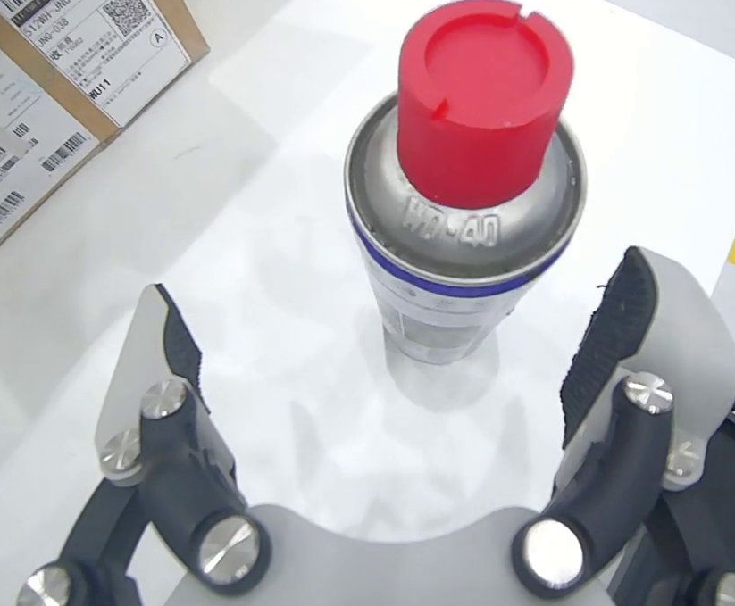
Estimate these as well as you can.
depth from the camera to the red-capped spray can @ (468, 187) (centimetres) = 8.3
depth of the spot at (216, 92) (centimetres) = 31.5
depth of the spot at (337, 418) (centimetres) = 24.7
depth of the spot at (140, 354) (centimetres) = 10.0
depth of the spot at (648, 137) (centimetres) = 26.6
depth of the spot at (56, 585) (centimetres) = 7.2
